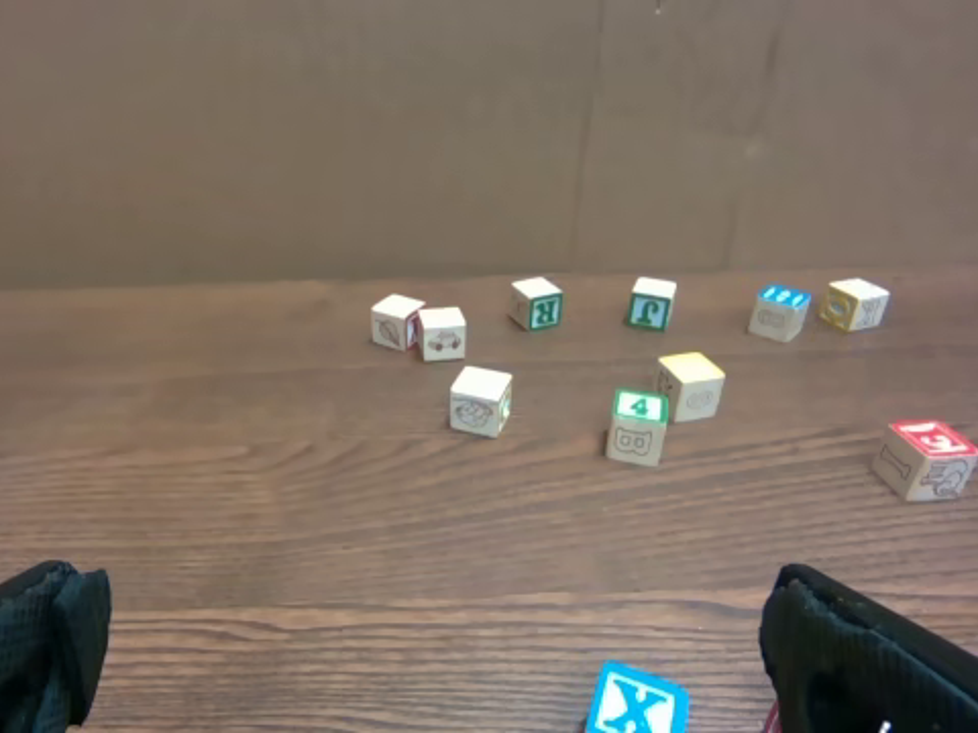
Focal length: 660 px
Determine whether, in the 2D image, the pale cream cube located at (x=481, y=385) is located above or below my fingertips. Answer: The pale cream cube located at (x=481, y=385) appears above the fingertips in the 2D image.
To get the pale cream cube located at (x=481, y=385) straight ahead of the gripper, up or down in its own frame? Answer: It's down in the gripper's frame.
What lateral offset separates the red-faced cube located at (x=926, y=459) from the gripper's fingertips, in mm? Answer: Close to 262 mm to the right.
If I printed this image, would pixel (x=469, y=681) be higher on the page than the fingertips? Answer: No.
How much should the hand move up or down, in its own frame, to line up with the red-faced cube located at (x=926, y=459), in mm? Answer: Go 116 mm down.
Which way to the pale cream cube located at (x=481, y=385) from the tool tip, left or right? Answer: Easy: right.
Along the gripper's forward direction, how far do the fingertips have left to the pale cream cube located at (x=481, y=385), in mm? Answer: Something like 281 mm.
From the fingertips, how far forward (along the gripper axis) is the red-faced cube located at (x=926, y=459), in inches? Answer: Close to 8.2 in.
